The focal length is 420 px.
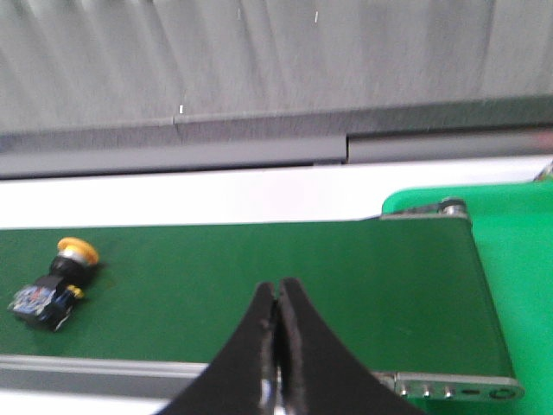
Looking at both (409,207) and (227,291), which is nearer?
(227,291)

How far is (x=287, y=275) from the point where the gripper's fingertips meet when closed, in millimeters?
256

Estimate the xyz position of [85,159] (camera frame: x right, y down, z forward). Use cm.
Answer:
(-27.1, -5.5, 61.9)

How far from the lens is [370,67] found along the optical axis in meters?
0.586

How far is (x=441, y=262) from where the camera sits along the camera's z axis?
1.164 ft

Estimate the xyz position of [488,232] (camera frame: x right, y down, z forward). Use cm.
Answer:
(22.6, 3.6, 45.1)

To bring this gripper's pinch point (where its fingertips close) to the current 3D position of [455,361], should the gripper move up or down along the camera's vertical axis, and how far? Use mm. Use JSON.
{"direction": "down", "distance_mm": 80}

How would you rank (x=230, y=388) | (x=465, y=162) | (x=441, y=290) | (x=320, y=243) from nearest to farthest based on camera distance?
(x=230, y=388) → (x=441, y=290) → (x=320, y=243) → (x=465, y=162)

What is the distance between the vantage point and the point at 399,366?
29.6 cm

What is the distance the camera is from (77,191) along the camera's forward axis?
2.062 ft

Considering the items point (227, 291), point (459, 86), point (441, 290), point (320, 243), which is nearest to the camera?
point (441, 290)

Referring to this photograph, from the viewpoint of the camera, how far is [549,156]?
21.17 inches

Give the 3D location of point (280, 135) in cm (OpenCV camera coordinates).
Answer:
(0.9, -8.0, 55.0)

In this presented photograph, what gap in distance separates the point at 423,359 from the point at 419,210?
0.153m

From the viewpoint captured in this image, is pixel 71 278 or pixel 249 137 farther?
pixel 249 137

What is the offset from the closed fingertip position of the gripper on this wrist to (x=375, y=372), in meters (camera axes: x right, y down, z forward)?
(0.067, 0.089, 0.179)

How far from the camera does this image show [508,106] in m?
0.486

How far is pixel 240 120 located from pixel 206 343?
0.299 m

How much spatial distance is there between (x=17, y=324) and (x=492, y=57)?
2.004ft

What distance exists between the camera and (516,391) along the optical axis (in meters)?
0.280

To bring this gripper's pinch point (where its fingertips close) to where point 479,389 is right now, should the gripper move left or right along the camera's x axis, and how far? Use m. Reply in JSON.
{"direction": "right", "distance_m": 0.133}

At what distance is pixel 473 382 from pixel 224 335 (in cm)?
17.9

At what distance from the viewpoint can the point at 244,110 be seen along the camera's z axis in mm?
547

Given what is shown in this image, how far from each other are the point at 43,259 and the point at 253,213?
0.235 meters

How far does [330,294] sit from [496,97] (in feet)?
1.018

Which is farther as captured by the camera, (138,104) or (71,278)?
(138,104)

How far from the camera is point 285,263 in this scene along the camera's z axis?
37.9 cm
